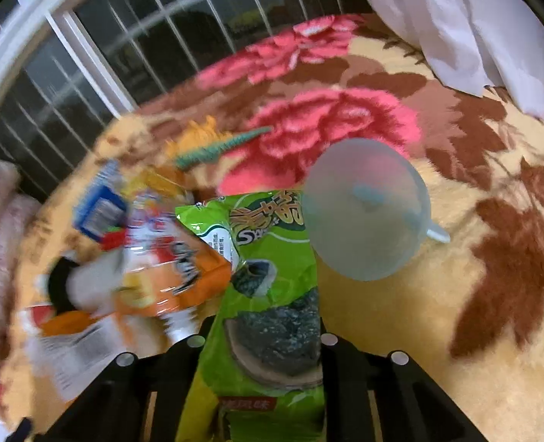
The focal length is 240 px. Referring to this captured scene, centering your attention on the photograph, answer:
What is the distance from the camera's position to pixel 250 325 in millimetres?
71

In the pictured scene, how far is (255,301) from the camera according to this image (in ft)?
0.26

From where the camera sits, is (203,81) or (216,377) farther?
(203,81)

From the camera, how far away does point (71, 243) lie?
25.5 cm

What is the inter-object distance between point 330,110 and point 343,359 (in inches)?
8.99

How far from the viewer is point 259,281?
8.3 centimetres

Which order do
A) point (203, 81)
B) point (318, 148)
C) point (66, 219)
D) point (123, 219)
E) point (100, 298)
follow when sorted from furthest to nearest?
point (203, 81)
point (66, 219)
point (123, 219)
point (318, 148)
point (100, 298)

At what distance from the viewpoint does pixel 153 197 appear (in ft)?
0.52

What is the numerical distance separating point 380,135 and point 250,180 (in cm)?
12.5

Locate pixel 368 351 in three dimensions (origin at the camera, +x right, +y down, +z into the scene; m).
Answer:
(0.045, 0.058, 0.089)

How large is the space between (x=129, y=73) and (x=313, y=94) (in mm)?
549

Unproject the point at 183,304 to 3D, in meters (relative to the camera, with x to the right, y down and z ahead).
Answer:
(-0.053, 0.049, 0.127)

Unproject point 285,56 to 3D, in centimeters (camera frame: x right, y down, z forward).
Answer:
(2.7, -30.9, 36.1)

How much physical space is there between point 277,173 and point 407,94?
7.52 inches

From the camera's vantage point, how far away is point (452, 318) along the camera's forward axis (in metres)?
0.08

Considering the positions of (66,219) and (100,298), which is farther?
(66,219)

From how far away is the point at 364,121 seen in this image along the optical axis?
202 millimetres

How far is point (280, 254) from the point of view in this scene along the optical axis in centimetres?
9.2

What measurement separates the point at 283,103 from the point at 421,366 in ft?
0.94

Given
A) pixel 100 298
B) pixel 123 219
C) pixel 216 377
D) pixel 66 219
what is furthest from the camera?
pixel 66 219

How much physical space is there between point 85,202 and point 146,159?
0.437 ft

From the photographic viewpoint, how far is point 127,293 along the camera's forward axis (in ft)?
0.39

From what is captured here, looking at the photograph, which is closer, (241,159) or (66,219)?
(241,159)
